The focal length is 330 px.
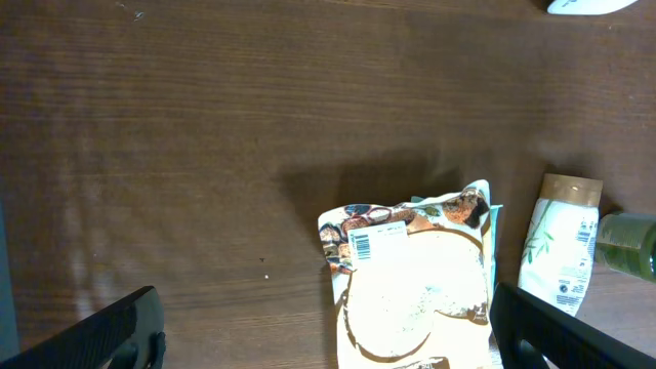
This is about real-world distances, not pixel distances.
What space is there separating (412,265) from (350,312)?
0.235 feet

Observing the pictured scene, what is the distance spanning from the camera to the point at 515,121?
33.8 centimetres

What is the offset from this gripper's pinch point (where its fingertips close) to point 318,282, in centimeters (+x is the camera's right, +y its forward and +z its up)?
(-0.8, 21.8, -5.6)

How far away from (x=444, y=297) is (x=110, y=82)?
0.339 metres

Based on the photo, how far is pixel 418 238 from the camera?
0.281 meters

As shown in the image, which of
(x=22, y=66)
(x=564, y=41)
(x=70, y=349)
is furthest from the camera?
(x=564, y=41)

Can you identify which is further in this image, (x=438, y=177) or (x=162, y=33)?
(x=438, y=177)

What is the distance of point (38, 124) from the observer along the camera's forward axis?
0.261 metres

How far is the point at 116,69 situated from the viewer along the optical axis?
268 millimetres

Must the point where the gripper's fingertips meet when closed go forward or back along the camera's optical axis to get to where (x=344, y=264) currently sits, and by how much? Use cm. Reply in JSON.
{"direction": "forward", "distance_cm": 19.5}

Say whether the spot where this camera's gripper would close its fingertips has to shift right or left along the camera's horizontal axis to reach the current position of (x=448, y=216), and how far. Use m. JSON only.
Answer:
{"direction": "right", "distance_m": 0.104}

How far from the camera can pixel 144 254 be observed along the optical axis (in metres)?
0.283

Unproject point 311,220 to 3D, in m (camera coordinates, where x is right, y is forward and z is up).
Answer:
(-0.015, 0.307, -0.031)

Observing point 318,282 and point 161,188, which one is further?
point 318,282

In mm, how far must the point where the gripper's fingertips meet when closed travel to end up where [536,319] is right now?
53

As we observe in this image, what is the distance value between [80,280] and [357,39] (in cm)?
31.7

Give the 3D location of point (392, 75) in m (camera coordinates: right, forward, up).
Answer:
(0.060, 0.311, 0.104)

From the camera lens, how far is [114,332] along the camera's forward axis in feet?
0.244

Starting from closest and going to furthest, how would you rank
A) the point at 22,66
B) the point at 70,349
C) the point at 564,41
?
the point at 70,349 → the point at 22,66 → the point at 564,41

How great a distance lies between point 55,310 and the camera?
10.77 inches

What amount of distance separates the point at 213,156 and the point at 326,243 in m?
0.123

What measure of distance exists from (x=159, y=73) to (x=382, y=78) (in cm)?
19.4

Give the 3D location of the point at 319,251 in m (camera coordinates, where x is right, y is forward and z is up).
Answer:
(-0.008, 0.311, -0.060)

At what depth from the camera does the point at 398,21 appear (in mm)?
308

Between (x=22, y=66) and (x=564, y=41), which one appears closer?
(x=22, y=66)

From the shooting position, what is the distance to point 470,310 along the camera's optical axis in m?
0.296

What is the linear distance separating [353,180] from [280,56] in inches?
5.04
